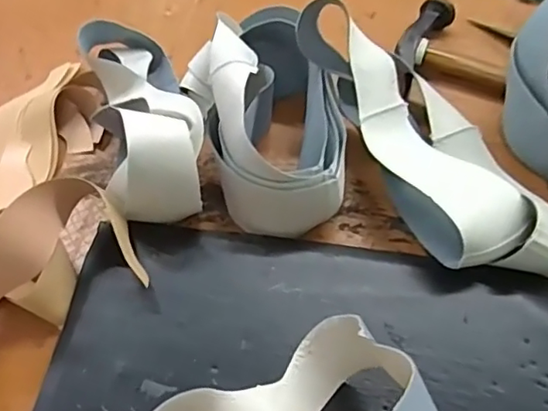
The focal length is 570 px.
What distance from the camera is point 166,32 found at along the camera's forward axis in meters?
0.640

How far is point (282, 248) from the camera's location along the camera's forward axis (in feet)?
1.508

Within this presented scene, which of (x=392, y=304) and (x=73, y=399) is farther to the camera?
(x=392, y=304)

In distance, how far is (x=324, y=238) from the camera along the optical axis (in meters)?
0.483

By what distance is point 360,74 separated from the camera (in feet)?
1.640

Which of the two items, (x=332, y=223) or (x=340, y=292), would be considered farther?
(x=332, y=223)

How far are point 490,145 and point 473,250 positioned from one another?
0.167 m

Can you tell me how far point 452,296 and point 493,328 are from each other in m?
0.035

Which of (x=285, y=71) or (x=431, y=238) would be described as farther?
(x=285, y=71)

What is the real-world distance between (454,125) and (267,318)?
0.253m

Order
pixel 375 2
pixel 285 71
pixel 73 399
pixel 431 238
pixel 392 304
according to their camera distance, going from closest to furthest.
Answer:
pixel 73 399 → pixel 392 304 → pixel 431 238 → pixel 285 71 → pixel 375 2

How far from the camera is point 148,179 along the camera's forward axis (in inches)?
16.73

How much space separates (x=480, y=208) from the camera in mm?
434

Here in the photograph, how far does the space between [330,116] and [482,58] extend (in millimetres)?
207

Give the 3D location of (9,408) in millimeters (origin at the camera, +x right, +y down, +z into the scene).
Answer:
(-196, 150, 390)

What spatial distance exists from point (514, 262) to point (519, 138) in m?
0.136

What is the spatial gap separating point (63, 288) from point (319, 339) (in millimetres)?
202

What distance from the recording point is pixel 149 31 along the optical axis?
2.091ft

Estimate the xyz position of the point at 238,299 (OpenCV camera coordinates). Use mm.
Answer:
(-28, 72, 427)

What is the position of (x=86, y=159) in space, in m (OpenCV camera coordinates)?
(-0.180, -0.044, 0.533)

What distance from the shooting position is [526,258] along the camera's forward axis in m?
0.426

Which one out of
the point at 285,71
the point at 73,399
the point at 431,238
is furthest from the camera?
the point at 285,71

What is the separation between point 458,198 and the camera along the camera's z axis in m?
0.442
